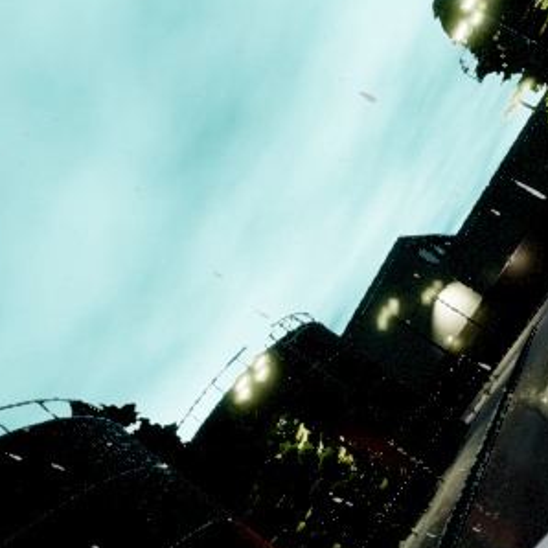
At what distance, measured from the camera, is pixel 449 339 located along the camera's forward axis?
6086 centimetres

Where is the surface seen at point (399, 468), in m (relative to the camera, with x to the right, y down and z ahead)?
(6.27, 9.60, 27.34)

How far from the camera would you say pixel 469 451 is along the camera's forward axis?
2483cm

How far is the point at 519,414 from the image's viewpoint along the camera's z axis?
58.9 feet

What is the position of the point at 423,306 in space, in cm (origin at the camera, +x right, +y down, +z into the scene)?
(1620, 374, 6215)

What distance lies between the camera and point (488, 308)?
5860 cm

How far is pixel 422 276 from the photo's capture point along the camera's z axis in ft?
204

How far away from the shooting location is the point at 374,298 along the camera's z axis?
64.6m

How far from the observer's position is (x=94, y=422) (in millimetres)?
21626

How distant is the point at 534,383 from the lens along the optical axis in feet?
65.7

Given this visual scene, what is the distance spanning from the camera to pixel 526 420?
15696 millimetres

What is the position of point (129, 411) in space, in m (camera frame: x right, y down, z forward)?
(-7.14, 7.04, 29.45)
